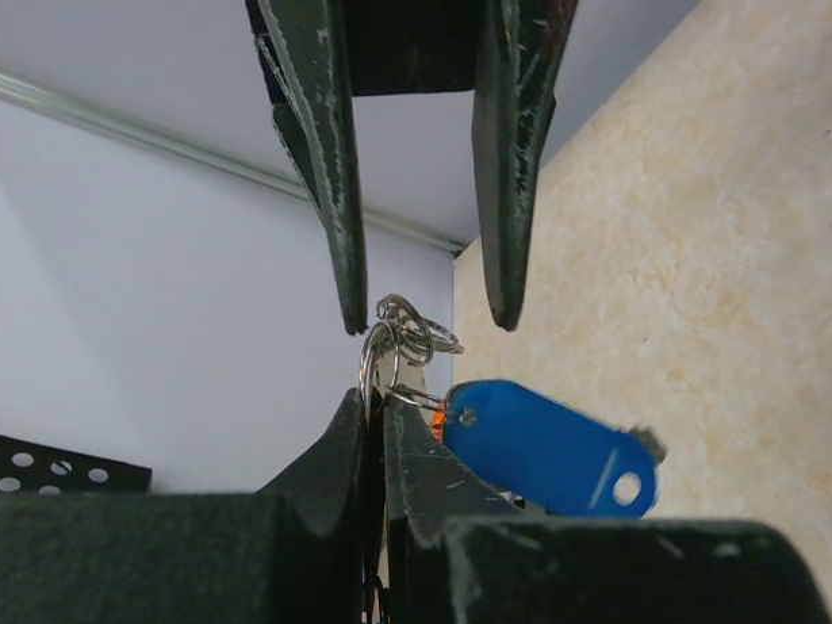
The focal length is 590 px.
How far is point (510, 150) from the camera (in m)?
0.115
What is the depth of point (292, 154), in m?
0.159
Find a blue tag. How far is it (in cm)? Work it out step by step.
Pixel: (532, 446)
Opposite edges: (528, 500), (569, 409)
Size in the image = √((569 - 528)² + (500 - 409)²) = 100 px
True size ≈ 2.1 cm
Depth = focal length · true size / size in the image = 590 · 2.1 / 100 = 12.4 cm
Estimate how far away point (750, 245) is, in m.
0.522
